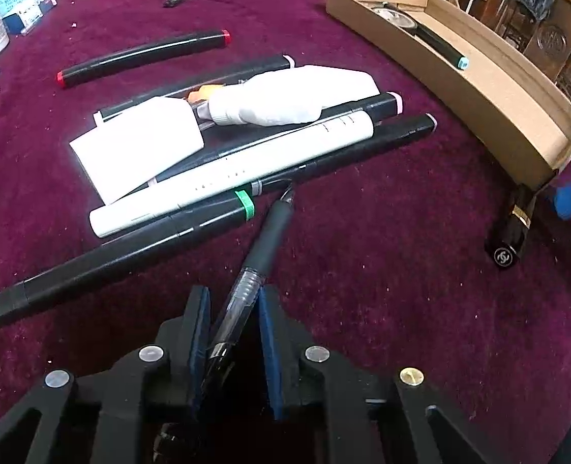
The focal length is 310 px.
Taking depth into account, what's the distance between the white charger at pixel (139, 143) and the white tube at pixel (274, 105)?
(1) 541 millimetres (2) 130 millimetres (3) 265 millimetres (4) 64 millimetres
4
For this image, determine the depth of the white charger at pixel (139, 143).
(1) 121 millimetres (2) 243 millimetres
1
which of the red-capped marker at pixel (147, 56) and the white tube at pixel (274, 105) does the camera see from farther away
(1) the white tube (2) the red-capped marker
2
What's the range from the camera to the surface at (259, 347)?
(1) 121 millimetres (2) 59 millimetres
1
Quick check: how far is the surface at (393, 12) from the red-capped marker at pixel (147, 56)?
(1) 154 millimetres (2) 286 millimetres
2
